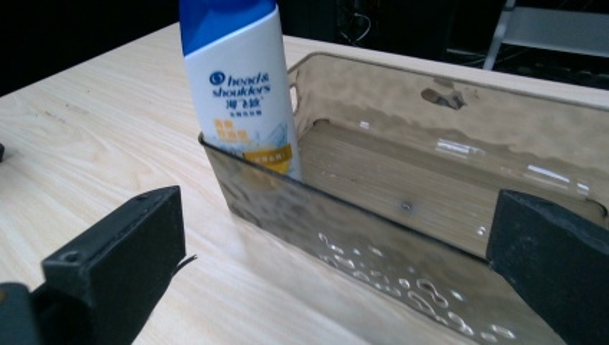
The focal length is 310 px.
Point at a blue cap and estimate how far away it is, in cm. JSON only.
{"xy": [211, 17], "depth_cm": 14.9}
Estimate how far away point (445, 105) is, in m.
0.257
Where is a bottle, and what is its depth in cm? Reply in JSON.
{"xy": [229, 28], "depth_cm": 15.0}
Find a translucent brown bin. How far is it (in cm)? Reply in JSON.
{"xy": [417, 141], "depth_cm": 29.5}
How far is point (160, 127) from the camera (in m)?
0.359
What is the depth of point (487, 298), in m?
0.146
